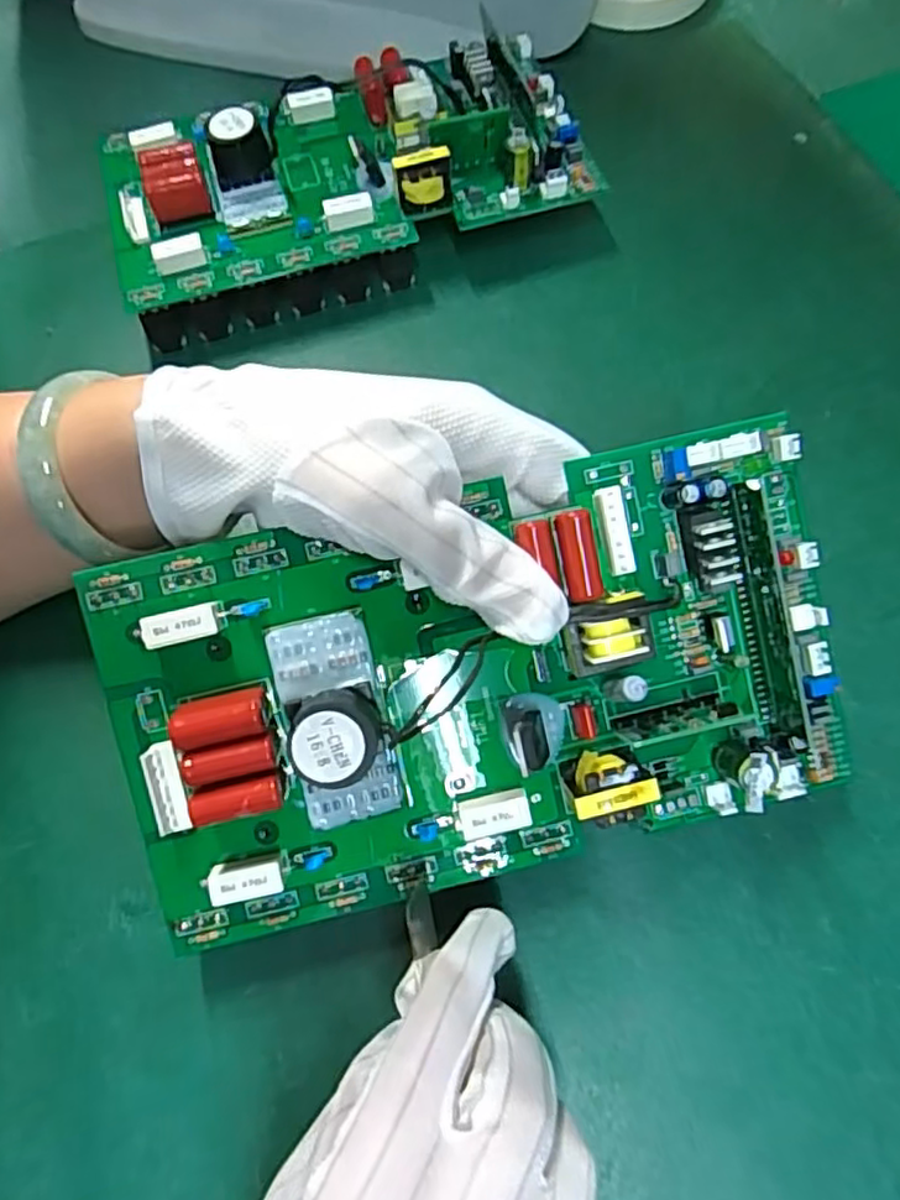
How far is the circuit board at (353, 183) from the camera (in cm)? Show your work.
Edge pixels: (115, 267), (571, 112)
True size ≈ 24.2 cm
Size in the image = sqrt((571 - 115)^2 + (267 - 112)^2) = 482 px
Focal length ≈ 760 px
Distance = focal length * true size / size in the image = 760 * 24.2 / 482 = 38.2 cm
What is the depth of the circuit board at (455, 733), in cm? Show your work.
Edge pixels: (120, 762), (819, 588)
True size ≈ 21.9 cm
Size in the image = sqrt((819 - 120)^2 + (762 - 588)^2) = 720 px
Distance = focal length * true size / size in the image = 760 * 21.9 / 720 = 23.1 cm
